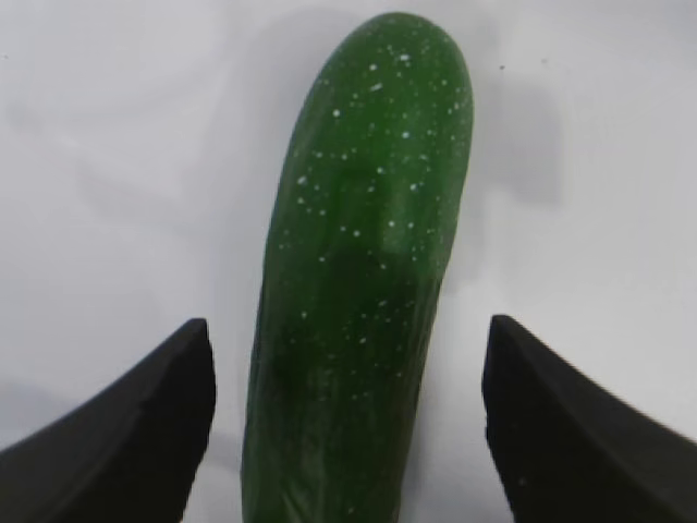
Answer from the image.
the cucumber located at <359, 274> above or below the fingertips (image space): above
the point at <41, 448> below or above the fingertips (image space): below
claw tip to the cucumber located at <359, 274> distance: 1.9 centimeters
